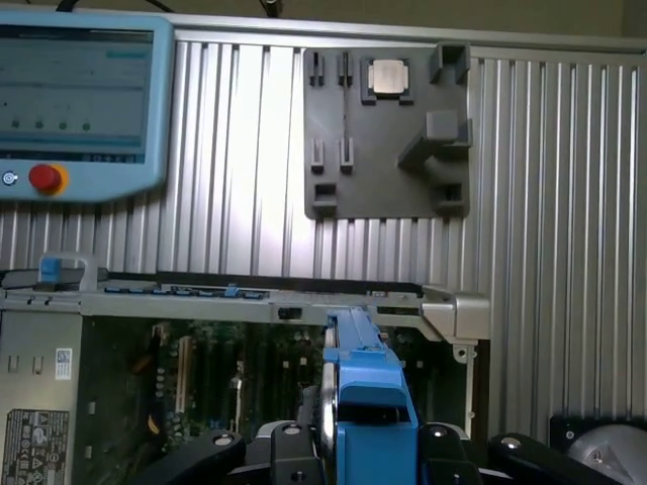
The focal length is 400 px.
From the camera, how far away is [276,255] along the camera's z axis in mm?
494

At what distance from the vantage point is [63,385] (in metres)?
0.33

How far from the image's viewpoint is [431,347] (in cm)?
45.9

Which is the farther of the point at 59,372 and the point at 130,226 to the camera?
the point at 130,226

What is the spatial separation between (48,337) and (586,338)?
23.29 inches

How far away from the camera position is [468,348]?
33.1cm

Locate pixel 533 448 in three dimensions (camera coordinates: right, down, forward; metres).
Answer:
(0.050, 0.048, 0.094)

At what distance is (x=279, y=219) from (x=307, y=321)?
200 millimetres

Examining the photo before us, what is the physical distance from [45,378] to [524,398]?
0.52 metres

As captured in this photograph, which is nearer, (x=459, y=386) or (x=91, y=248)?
(x=459, y=386)

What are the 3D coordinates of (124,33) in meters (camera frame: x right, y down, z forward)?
(-0.237, -0.256, 0.472)

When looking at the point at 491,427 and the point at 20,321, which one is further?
the point at 491,427

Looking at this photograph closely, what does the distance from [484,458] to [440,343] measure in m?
0.35

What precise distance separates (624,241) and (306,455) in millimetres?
573

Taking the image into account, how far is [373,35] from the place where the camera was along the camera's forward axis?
50.9 centimetres

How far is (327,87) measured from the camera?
498 mm

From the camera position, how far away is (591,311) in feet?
1.64

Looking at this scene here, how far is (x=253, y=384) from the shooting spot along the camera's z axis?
47.0 cm

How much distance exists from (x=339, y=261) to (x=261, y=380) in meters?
0.17

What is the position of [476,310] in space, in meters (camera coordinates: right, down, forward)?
(0.129, 0.053, 0.331)

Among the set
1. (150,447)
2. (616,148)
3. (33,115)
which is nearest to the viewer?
(150,447)

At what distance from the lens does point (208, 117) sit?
1.647ft

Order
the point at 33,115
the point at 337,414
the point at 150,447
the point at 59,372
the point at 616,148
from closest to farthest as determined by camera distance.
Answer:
1. the point at 337,414
2. the point at 59,372
3. the point at 150,447
4. the point at 33,115
5. the point at 616,148
